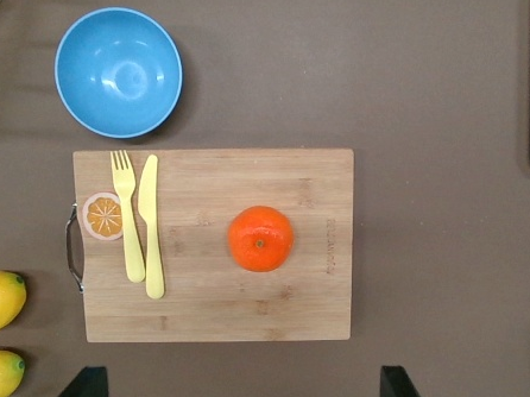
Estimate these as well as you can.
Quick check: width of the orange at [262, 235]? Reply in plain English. Close to 7.2 centimetres.
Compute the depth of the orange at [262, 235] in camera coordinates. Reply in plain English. 49.6 centimetres, roughly.
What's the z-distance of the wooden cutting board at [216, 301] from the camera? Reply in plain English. Estimated at 56.7 centimetres.
